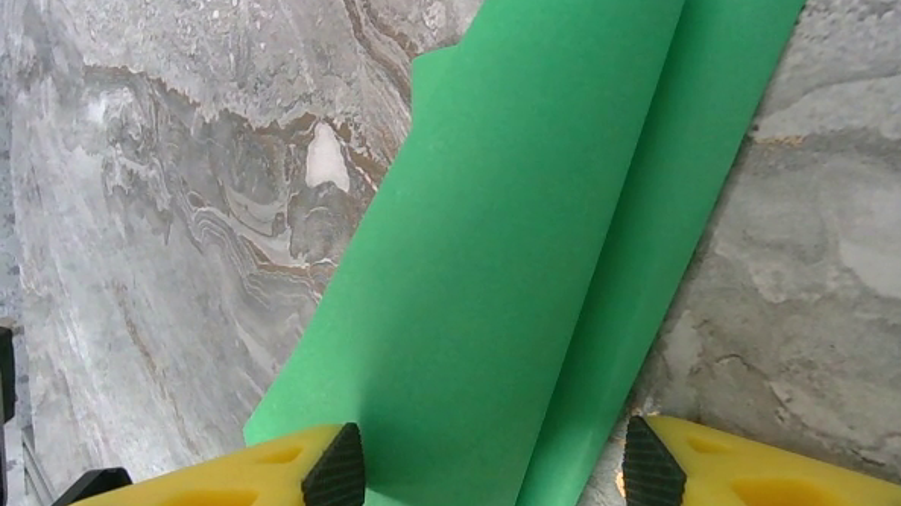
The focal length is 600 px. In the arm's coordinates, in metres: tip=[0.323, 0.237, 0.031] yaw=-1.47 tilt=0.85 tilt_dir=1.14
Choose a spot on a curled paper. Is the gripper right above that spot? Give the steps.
Curled paper: at (532, 254)
Spot straight below the gripper: (495, 448)
Gap right in the picture ≈ 0.009 m
Gap up in the picture ≈ 0.031 m
Picture right, in the arm's axes = (cos(yaw), sin(yaw)) = (cos(-1.47), sin(-1.47)) = (0.101, -0.995)
Picture up, in the arm's axes = (-sin(yaw), cos(yaw)) = (0.995, 0.101)
Move = gap right × picture right + gap up × picture up = 0.009 × (0.101, -0.995) + 0.031 × (0.995, 0.101) = (0.032, -0.006) m
Goal = tip + move = (0.323, 0.237) + (0.032, -0.006) = (0.355, 0.231) m
Length of the move = √(0.032² + (-0.006)²) = 0.033 m
Lined up (within 0.02 m)? 0.033 ≥ 0.02, so no
